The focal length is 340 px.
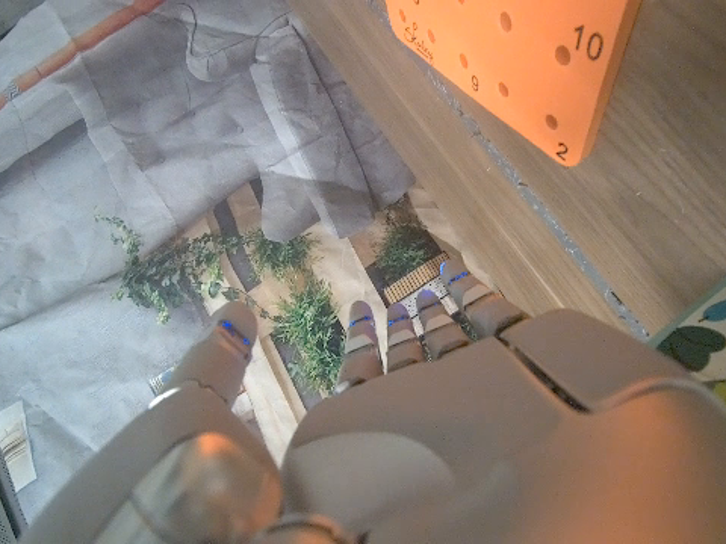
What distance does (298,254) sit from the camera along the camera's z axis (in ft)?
1.868

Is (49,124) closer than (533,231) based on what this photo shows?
No

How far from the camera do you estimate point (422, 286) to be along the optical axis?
1.749 ft

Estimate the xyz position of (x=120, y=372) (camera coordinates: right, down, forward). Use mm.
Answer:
(-404, 157, 607)

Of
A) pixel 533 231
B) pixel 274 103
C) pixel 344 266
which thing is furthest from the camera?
pixel 274 103

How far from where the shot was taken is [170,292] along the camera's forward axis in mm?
598

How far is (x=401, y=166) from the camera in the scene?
592mm

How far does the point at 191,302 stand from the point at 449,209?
17.58 inches

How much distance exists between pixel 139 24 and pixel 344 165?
52.3cm

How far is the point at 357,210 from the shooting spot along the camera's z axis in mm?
574

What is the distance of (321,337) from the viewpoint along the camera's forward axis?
0.548m

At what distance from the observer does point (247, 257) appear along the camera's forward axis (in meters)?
0.585

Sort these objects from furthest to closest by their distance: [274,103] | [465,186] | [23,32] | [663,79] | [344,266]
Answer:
[23,32]
[274,103]
[344,266]
[465,186]
[663,79]

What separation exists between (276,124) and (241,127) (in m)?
0.066

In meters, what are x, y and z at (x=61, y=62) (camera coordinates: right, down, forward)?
(-0.608, -0.391, 0.759)

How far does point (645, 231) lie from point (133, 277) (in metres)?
0.702

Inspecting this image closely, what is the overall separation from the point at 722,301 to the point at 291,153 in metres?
0.627

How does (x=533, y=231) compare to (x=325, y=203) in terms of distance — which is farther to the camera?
(x=325, y=203)

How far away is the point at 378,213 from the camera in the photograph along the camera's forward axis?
56.8cm

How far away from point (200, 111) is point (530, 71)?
25.89 inches

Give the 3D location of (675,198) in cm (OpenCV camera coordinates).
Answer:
(15.7, -3.4, 15.7)

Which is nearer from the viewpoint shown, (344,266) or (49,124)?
(344,266)

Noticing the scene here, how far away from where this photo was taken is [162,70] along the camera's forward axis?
2.314 feet
